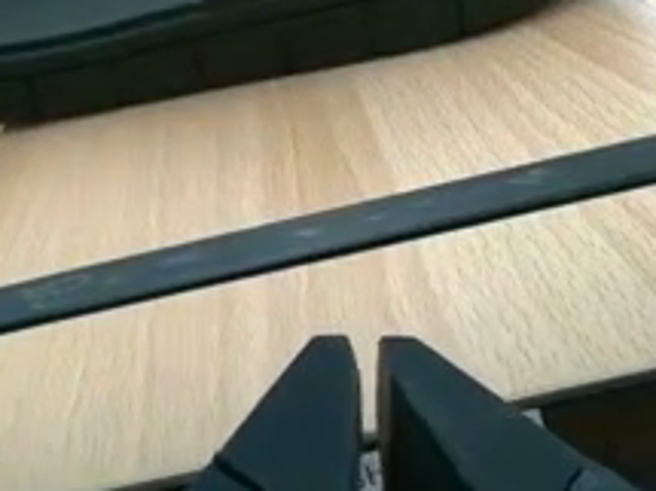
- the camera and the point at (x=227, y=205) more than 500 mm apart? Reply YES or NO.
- NO
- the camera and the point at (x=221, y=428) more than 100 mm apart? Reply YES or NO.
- YES
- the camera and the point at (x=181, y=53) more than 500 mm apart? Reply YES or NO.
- NO
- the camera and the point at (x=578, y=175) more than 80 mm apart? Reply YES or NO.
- YES
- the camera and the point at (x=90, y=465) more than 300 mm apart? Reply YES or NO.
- NO
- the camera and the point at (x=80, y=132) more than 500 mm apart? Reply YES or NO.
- NO
